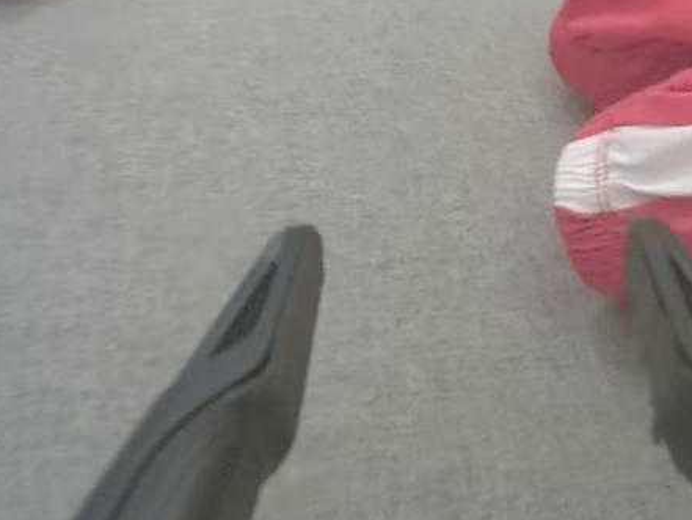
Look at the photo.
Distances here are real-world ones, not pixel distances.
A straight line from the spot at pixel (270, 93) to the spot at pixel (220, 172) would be 1.7in long.
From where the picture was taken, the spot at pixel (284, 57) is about 11.3in away.
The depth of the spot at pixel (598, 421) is 7.6in.
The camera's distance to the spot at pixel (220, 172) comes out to 9.6in.
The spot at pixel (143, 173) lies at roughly 9.5in from the camera.
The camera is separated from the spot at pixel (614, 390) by 7.9in.
